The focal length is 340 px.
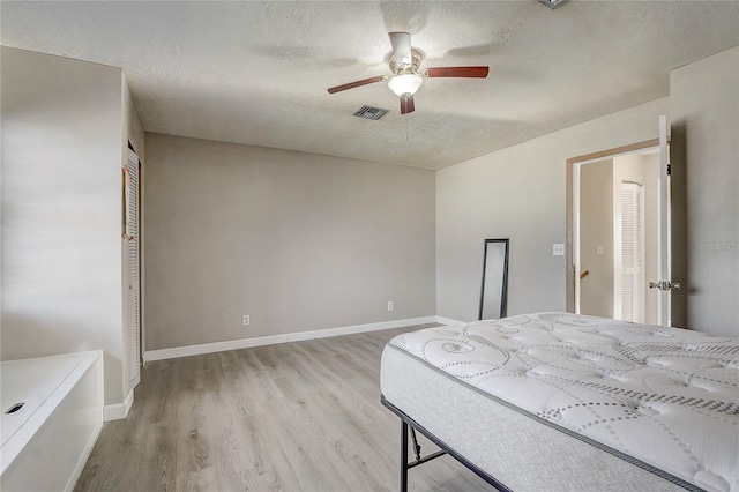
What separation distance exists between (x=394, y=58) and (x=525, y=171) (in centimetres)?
256

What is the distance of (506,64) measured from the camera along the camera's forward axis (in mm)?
2346

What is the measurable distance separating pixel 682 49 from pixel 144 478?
13.1 ft

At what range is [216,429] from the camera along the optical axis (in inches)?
90.5

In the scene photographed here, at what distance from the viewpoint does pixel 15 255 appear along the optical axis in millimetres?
2186

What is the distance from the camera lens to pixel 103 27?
197cm

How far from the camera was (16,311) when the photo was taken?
219 cm

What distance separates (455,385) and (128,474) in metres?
1.90

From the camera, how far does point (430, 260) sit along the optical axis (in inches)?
216

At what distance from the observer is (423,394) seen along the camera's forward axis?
127 centimetres

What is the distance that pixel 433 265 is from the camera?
5.51 meters

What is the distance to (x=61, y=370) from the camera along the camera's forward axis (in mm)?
2018

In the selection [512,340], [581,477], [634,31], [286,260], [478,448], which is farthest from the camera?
[286,260]

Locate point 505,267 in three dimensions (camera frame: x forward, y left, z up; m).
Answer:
(4.29, -1.69, -0.27)

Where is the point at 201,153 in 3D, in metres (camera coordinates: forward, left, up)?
(3.97, 1.94, 1.07)

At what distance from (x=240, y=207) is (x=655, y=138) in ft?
13.7

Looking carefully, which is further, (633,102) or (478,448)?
(633,102)

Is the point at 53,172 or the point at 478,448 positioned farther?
the point at 53,172

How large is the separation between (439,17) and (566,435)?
1.99 metres

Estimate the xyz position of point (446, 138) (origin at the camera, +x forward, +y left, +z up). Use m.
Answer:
(3.91, -0.87, 1.23)

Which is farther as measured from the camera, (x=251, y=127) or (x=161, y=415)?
(x=251, y=127)

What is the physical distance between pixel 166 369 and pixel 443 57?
12.2 feet

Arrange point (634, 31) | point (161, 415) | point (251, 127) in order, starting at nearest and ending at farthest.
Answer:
point (634, 31) → point (161, 415) → point (251, 127)
